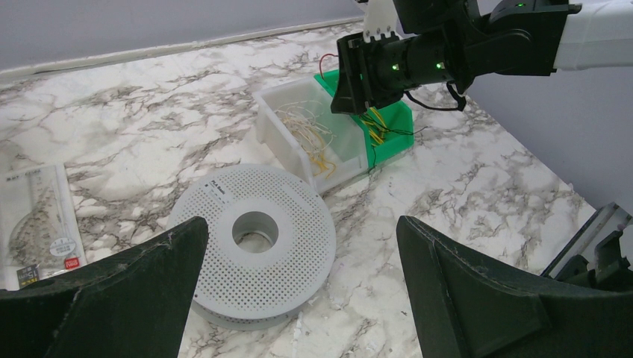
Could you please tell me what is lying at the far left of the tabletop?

It is a flat, clear plastic packet with small stickers or labels near its bottom edge.

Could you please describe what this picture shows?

A marble-patterned tabletop holds a round grey perforated reel, a white and green bin of thin wires and a flat clear packet, with a black robot gripper reaching in from the upper right and dark gripper fingers at the bottom.

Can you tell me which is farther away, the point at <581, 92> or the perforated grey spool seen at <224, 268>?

The point at <581, 92>

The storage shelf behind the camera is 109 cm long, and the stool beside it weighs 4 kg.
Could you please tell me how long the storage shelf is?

The storage shelf is 109 cm long.

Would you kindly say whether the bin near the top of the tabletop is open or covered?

The bin is open at the top.

